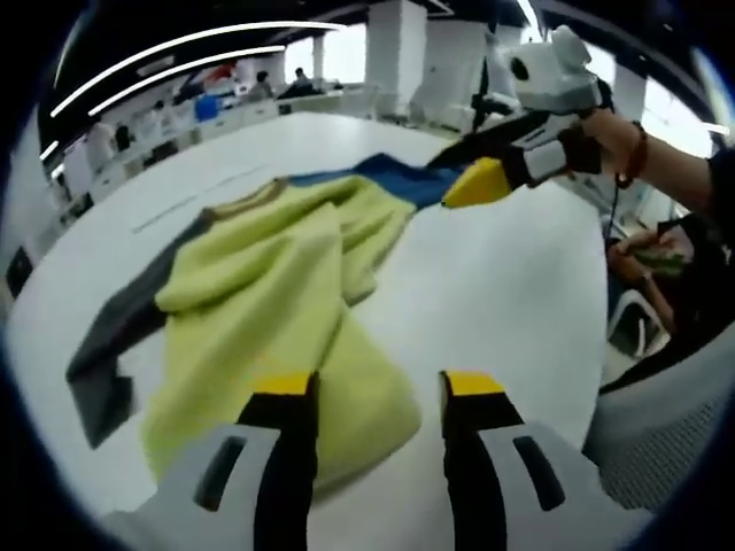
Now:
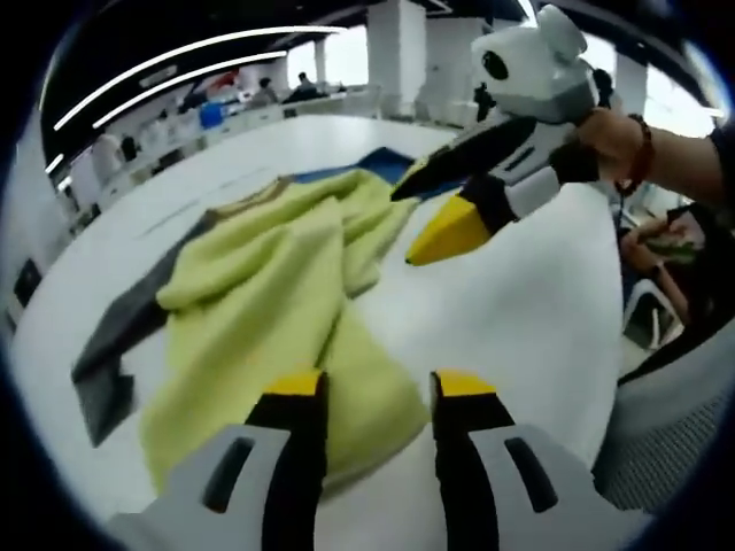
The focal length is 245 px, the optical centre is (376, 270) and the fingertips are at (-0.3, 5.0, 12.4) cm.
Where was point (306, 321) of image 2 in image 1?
[306, 329]
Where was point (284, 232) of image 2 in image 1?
[284, 239]
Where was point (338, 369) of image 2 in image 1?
[337, 371]
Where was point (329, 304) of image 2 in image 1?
[328, 312]
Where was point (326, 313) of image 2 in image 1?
[326, 321]
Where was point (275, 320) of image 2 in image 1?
[274, 328]
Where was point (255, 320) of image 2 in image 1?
[254, 328]
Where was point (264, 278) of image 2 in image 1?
[264, 286]
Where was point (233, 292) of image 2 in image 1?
[233, 298]
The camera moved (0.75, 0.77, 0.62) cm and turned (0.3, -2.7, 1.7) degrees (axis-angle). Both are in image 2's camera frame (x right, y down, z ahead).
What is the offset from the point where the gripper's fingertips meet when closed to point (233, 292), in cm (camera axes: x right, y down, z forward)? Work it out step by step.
In image 1: (233, 298)
Lens distortion: noticeable, but triangulation still works here
With the camera's turn undone = (233, 298) rotated by (-0.3, 2.7, -1.7) degrees = (249, 303)
Disparity in x = 249 − 233 = 16 px
Pixels from centre = 249 − 376 = -127 px
Depth = (focal length × move right − pixels from centre × move ahead) ÷ disparity = (245 × 0.75 − (-127) × 0.62) ÷ 16 = (183.75 − (-78.74)) ÷ 16 = 262.49 ÷ 16 = 16.4 cm
Right of the camera ≈ -10.9 cm
Down from the camera ≈ 1.7 cm
Offset = (right, down, depth) − fingertips = (-10.9, 1.7, 16.4) − (-0.3, 5.0, 12.4) = (-10.6, -3.3, 4.0) cm
Would the fingertips close on that exact spot? no
